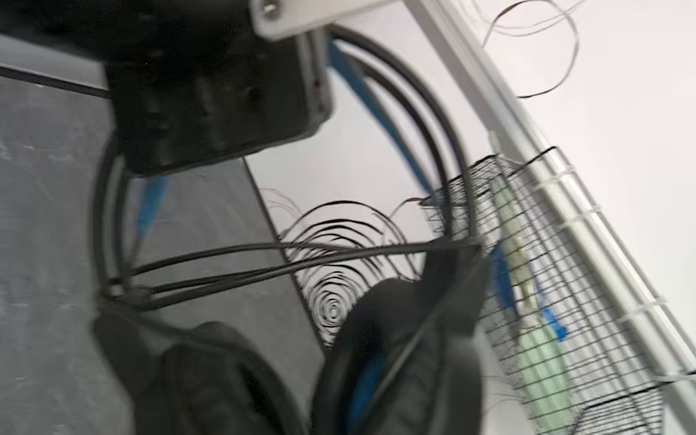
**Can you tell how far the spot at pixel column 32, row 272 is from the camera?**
0.440 m.

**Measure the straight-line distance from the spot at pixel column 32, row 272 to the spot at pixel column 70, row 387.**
0.119 m.

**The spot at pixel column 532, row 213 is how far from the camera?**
0.566 m.

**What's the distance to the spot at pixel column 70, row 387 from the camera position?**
0.413 m.

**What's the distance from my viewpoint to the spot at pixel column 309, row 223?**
0.796 m.

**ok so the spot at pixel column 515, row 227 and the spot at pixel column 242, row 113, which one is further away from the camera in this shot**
The spot at pixel column 515, row 227.

